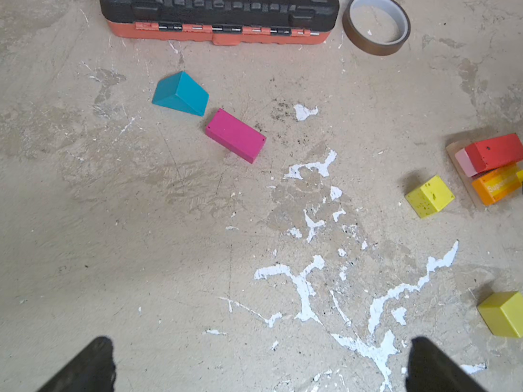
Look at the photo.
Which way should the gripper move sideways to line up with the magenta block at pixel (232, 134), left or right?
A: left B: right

A

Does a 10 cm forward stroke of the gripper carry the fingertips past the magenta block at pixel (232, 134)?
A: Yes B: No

B

